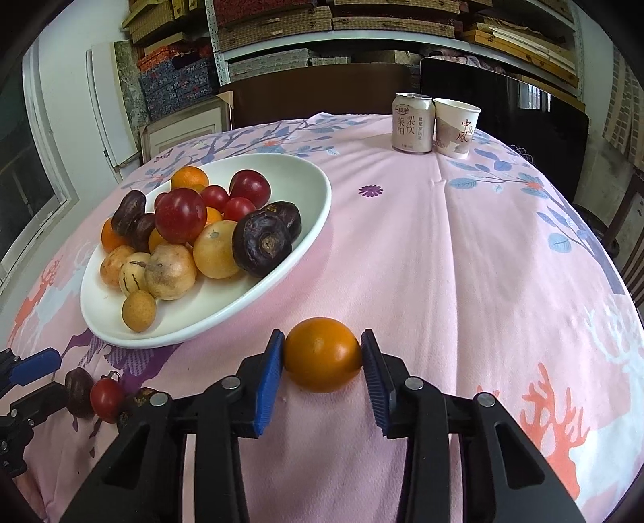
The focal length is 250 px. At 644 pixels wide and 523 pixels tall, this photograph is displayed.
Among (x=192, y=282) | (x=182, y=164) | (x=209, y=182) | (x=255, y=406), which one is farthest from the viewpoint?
(x=182, y=164)

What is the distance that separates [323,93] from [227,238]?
1058 millimetres

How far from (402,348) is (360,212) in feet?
0.444

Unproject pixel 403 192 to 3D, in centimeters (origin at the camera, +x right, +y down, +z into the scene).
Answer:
(8.3, -8.5, 24.0)

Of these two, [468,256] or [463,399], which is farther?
[468,256]

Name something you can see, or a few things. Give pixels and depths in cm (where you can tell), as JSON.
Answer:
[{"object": "orange fruit", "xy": [323, 354], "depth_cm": 10.3}, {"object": "white plate", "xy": [318, 201]}, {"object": "tabletop", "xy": [443, 262], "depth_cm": 16.8}]

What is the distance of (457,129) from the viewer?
0.874 ft

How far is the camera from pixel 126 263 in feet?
0.479

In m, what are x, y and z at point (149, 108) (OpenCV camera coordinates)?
(-1.089, -1.034, 0.988)

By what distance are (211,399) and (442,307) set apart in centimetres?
13.5

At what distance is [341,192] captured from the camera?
25.0 cm

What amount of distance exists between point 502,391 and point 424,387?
0.238 feet

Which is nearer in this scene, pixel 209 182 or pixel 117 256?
pixel 117 256

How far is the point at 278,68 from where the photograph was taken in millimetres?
843

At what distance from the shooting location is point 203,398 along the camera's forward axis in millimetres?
67

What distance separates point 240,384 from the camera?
0.076 metres

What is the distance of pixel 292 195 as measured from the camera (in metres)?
0.223

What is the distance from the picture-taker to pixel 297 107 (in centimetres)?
93.4
